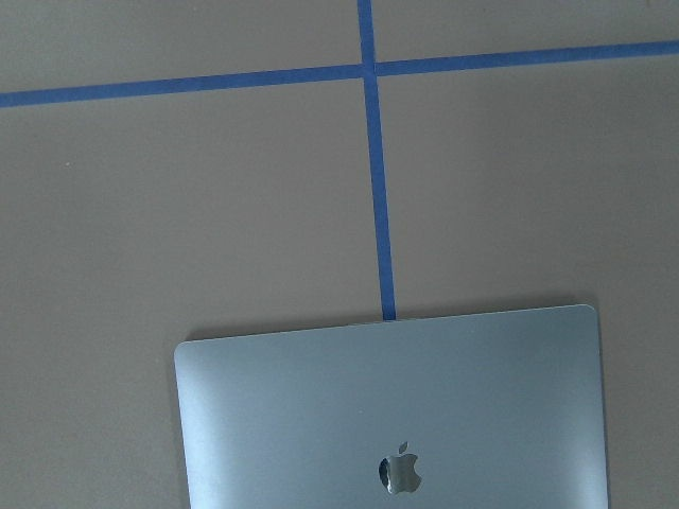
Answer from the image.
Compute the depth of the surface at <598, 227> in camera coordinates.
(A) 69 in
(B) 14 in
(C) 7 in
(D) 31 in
(B) 14 in

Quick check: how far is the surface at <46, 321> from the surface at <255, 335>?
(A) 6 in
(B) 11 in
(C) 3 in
(A) 6 in

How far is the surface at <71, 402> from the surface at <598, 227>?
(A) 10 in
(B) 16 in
(B) 16 in

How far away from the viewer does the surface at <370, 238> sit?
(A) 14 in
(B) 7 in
(A) 14 in

